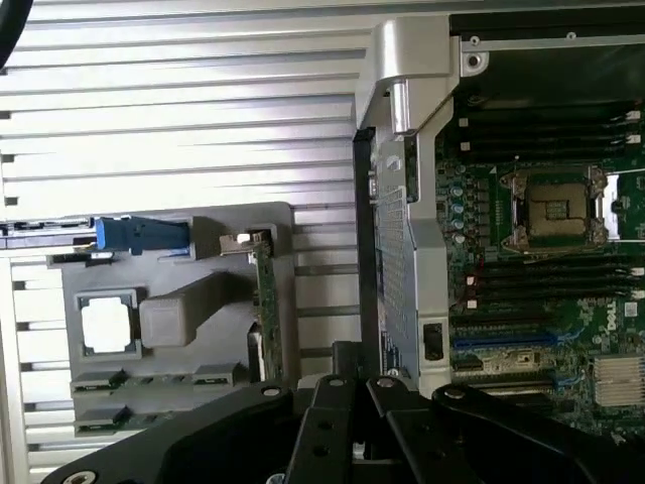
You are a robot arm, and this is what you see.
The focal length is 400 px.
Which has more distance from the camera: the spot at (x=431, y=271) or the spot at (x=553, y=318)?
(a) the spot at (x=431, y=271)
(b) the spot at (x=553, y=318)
b

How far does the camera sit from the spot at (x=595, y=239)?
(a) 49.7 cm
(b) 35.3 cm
b

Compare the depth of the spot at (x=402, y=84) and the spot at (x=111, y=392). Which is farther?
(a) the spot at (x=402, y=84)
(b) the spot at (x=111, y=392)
b

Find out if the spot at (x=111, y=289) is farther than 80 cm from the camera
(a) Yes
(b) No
b

